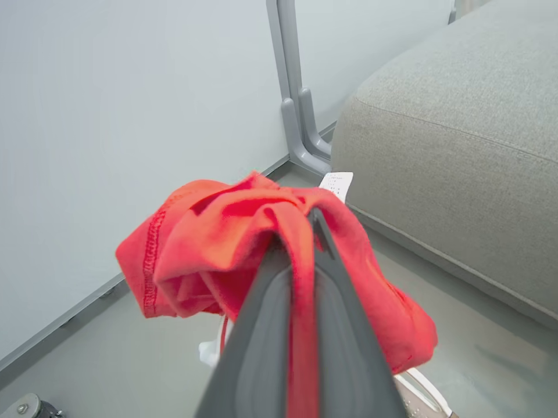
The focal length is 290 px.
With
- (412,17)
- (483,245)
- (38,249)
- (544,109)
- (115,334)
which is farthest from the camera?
(412,17)

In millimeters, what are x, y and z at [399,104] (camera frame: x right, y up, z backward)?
(190, 165, -432)

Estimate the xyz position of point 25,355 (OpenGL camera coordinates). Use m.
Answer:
(-0.524, -0.303, -0.591)

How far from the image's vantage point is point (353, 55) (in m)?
0.815

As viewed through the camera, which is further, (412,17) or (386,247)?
(412,17)

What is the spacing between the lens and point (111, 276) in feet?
1.981

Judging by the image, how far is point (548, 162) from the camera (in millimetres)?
313

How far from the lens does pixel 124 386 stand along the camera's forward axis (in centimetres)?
52.5

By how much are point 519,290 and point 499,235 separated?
0.106 meters

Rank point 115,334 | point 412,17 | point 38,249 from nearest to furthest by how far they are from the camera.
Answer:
point 38,249
point 115,334
point 412,17

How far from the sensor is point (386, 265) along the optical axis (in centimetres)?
60.8

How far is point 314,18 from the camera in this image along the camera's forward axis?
659mm

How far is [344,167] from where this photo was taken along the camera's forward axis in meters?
0.542

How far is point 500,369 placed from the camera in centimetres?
44.7

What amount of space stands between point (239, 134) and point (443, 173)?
443mm

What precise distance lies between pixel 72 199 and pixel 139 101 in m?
0.199

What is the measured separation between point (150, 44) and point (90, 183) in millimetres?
255

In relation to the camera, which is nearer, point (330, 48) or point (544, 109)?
point (544, 109)

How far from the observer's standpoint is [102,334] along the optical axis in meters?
0.600

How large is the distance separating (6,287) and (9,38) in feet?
1.257

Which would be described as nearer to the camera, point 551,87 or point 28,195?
point 551,87

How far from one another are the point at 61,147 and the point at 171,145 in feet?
0.579

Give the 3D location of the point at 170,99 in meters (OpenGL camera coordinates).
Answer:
(-0.197, 0.201, -0.520)
